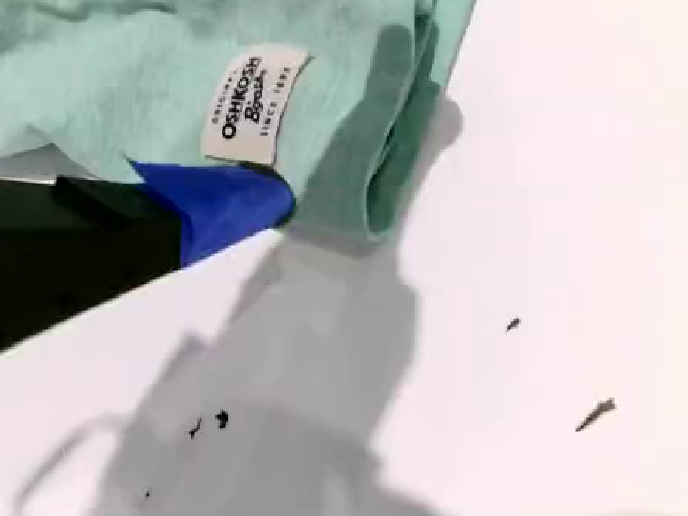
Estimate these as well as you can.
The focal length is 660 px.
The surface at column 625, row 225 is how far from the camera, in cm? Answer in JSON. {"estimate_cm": 11.4}
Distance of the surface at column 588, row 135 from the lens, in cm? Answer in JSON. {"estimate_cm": 12.0}
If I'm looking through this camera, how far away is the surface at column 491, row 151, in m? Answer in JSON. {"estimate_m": 0.128}
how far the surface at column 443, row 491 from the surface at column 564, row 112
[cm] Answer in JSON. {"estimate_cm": 7.8}
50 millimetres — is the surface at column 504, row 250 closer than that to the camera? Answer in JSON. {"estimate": false}
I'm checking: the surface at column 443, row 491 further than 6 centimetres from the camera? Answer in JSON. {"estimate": true}
